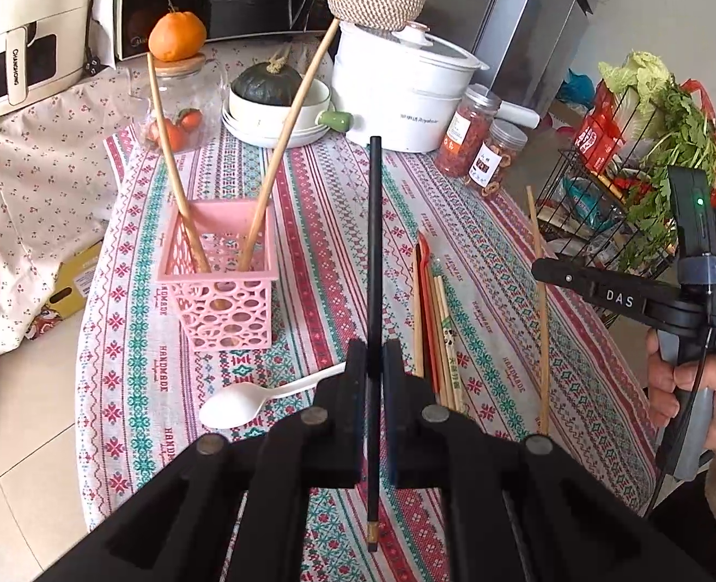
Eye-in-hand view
How far back from the lens is the patterned tablecloth at (x=323, y=228)? Roughly is fine. Answer: The patterned tablecloth at (x=323, y=228) is at a depth of 37 cm.
Less than 20 cm between the lens and the black chopstick at (x=375, y=249)? Answer: yes
Camera-to-white spoon at (x=241, y=405) range? Roughly is fine. Answer: From the viewpoint of this photo, the white spoon at (x=241, y=405) is 22 cm away.
